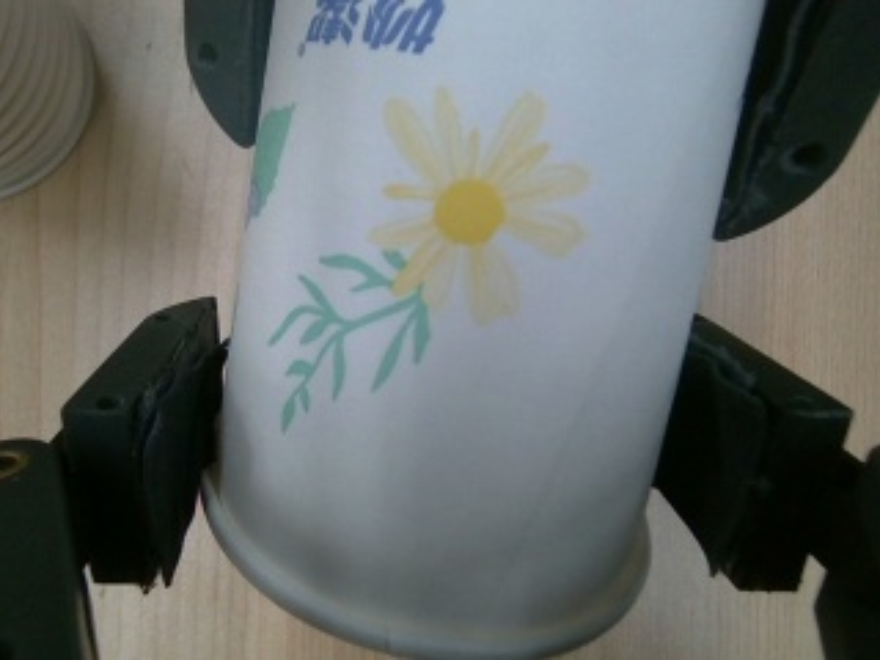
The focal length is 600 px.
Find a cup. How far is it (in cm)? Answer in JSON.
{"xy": [496, 136], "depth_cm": 5.1}
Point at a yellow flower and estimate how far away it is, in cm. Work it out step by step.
Location: (485, 193)
Endpoints: (386, 193), (572, 217)
Size in pixels = sqrt((572 - 386)^2 + (217 - 193)^2) = 188 px
Physical size: about 1.6 cm
Distance = focal length * physical size / size in pixels = 600 * 1.6 / 188 = 5.1 cm
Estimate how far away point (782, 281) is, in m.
0.172
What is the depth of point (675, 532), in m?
0.169
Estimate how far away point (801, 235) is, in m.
0.173
